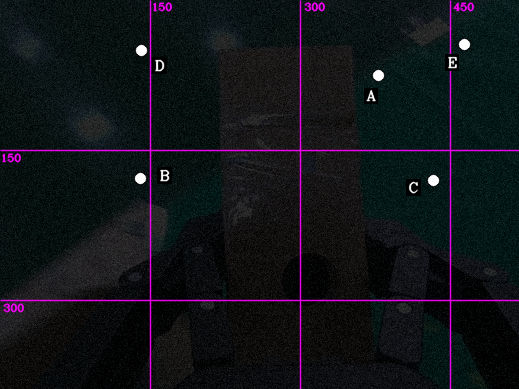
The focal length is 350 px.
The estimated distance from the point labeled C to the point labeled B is 44 centimeters.
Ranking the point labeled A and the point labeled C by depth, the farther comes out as the point labeled A.
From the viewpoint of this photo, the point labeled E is 61 centimeters away.
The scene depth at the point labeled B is 54 centimeters.
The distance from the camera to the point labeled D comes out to 63 centimeters.
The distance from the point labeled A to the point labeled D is 42 centimeters.
